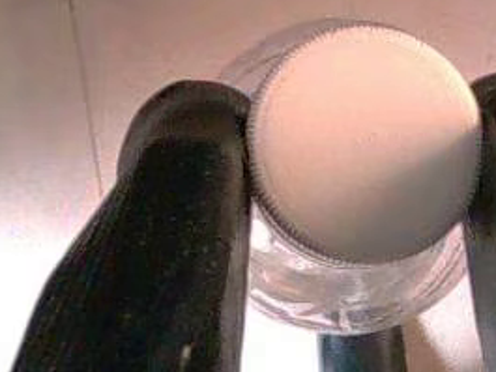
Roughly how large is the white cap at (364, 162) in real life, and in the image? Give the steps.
Real span ≈ 2.7 cm
Edges: (364, 25), (364, 262)
Span in pixels = 262 - 25 = 237 px
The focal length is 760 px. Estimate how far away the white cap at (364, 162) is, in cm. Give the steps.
Depth = focal length · real span / span in pixels = 760 · 2.7 / 237 = 8.7 cm
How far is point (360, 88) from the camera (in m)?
0.089
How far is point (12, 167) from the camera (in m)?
0.667
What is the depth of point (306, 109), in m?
0.089
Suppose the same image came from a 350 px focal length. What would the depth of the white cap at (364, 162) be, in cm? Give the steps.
Depth = focal length · real span / span in pixels = 350 · 2.7 / 237 = 4.0 cm
